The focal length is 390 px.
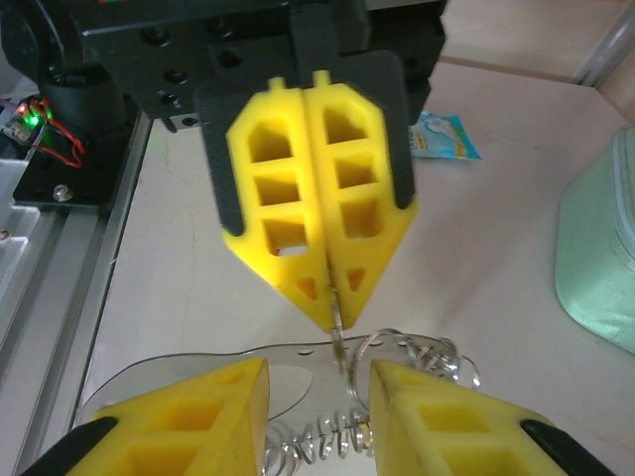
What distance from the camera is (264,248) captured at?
97 mm

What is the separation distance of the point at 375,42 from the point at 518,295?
29.6 centimetres

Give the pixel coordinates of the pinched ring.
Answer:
(338, 319)

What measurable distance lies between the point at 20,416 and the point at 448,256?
1.084ft

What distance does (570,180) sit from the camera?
0.48 meters

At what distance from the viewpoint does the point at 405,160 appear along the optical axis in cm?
9.9

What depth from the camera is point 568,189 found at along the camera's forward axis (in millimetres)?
446

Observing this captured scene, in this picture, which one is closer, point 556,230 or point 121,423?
point 121,423

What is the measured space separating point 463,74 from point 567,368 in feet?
1.56

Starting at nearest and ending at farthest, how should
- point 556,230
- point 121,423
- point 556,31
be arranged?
1. point 121,423
2. point 556,230
3. point 556,31

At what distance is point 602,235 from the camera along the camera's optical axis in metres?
0.32

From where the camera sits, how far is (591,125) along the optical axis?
594 millimetres

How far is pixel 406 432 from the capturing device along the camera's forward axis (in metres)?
0.06

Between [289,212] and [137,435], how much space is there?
0.06m

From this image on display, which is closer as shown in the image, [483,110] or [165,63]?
[165,63]

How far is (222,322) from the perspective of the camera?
274 millimetres

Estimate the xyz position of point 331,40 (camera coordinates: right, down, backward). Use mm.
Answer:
(4, -49, -97)

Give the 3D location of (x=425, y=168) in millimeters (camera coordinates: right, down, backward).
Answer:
(123, -78, -436)
